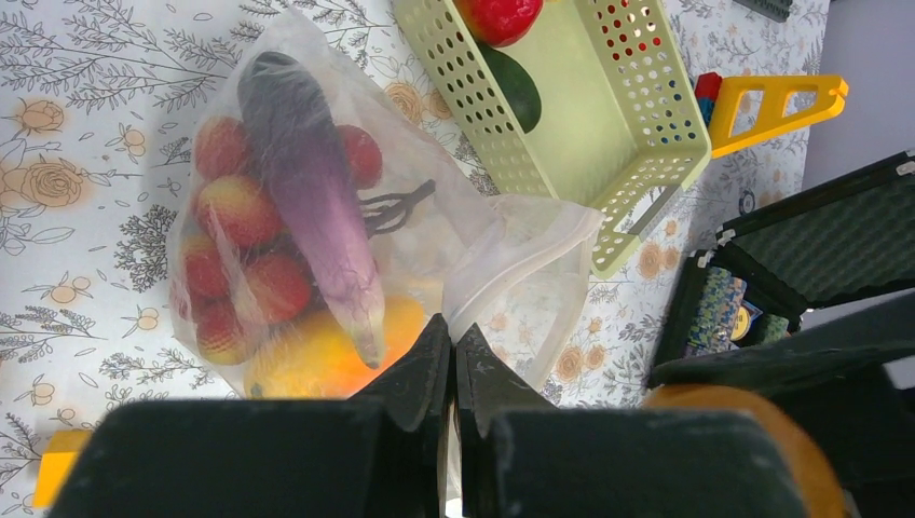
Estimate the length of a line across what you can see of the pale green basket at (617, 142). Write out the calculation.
True size ≈ 21.6 cm
Edges: (478, 153), (672, 35)
Size in pixels = sqrt((672 - 478)^2 + (153 - 35)^2) = 227 px
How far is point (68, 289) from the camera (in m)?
0.285
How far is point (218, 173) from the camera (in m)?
0.234
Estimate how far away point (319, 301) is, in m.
0.227
